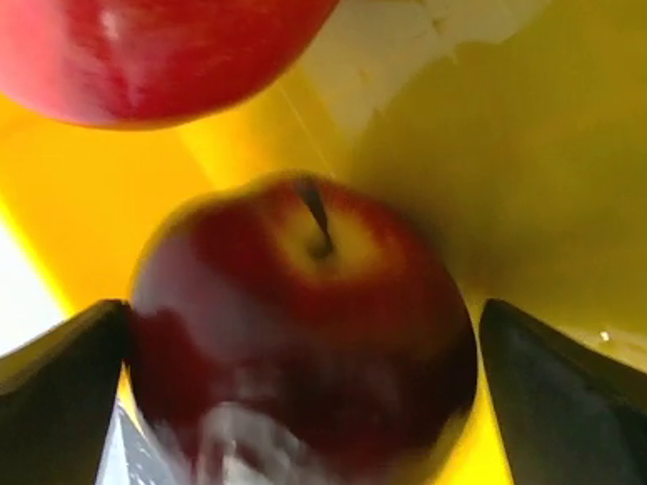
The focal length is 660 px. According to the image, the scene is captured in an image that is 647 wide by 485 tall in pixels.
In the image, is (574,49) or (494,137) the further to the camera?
(494,137)

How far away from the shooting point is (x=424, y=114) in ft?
0.45

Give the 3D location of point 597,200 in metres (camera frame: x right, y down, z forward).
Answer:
(0.050, -0.008, 0.120)

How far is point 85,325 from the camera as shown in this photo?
0.412ft

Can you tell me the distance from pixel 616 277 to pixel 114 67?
3.86 inches

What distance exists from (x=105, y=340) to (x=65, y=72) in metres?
0.06

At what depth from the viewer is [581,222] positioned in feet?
0.41

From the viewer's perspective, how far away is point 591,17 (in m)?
0.10

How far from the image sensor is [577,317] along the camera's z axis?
0.14m

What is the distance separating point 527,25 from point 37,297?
31.0cm

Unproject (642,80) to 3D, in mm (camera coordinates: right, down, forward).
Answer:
(51, -26, 103)

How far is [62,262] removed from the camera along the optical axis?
183mm

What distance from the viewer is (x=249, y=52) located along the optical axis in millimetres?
97

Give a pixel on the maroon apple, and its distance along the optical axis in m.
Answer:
(300, 355), 0.113 m

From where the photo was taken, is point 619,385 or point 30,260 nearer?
point 619,385

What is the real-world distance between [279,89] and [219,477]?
0.09m

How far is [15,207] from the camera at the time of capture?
17.8 cm

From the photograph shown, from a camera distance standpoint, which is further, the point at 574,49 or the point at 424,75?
the point at 424,75
